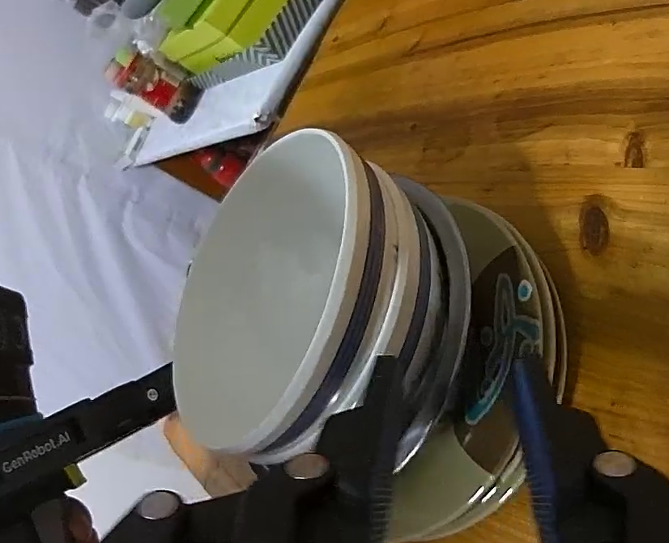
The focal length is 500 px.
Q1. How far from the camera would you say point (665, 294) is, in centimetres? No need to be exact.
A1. 15 centimetres

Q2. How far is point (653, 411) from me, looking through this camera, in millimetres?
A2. 138 millimetres

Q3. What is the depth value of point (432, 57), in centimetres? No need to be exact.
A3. 31 centimetres

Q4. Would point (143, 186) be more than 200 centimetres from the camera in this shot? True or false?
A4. false

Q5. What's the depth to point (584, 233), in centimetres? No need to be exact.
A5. 18 centimetres

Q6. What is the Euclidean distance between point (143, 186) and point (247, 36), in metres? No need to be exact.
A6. 0.69 metres

